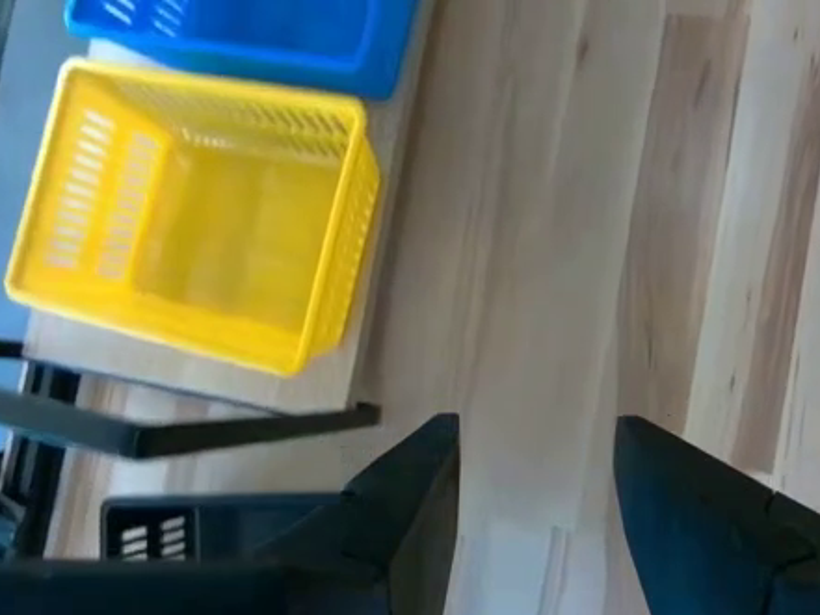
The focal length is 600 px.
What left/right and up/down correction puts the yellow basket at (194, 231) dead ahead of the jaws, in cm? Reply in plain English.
Go 17.2 centimetres left and 0.1 centimetres up.
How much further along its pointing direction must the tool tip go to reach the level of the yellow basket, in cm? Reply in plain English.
The yellow basket is 22.6 centimetres ahead.
